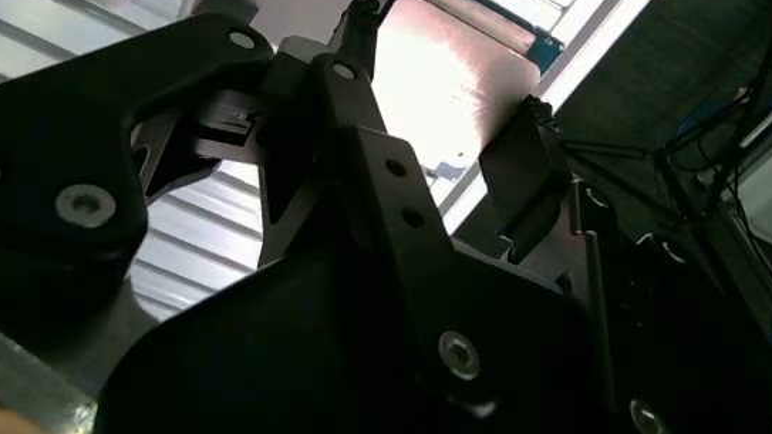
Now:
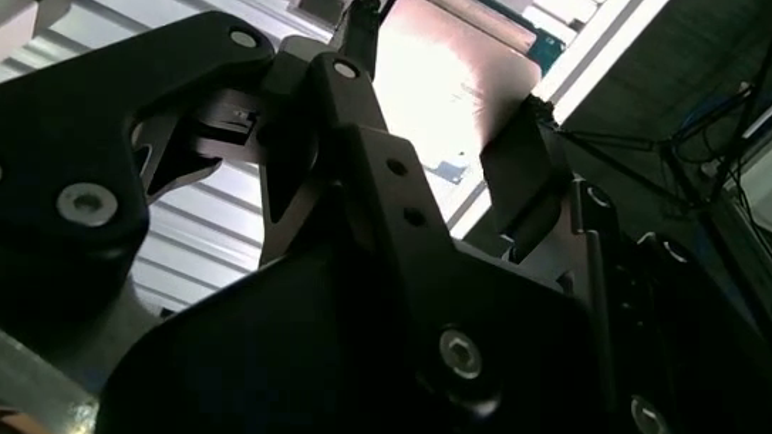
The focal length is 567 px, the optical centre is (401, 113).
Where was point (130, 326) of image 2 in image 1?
on the gripper
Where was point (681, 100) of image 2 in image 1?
[675, 106]
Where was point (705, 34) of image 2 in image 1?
[700, 37]
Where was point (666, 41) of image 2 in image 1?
[658, 45]
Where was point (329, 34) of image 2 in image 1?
hidden
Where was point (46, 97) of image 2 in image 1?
on the gripper
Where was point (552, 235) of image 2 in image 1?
on the gripper
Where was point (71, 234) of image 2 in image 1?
on the gripper
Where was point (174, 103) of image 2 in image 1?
on the gripper
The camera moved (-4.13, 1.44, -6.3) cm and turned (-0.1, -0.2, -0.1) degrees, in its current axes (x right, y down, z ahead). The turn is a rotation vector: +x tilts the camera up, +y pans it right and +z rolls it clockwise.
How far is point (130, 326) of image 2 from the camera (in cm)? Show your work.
In image 1: it moves with the camera, so can't triangulate
Depth: about 6.3 cm
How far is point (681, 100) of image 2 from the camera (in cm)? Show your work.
In image 1: (675, 106)
Lens distortion: small
Corrected for the turn = (675, 106) rotated by (0.1, 0.2, 0.1) degrees = (677, 105)
Disparity in y = 105 - 100 = 5 px, too small to triangulate
Depth: about 136.1 cm
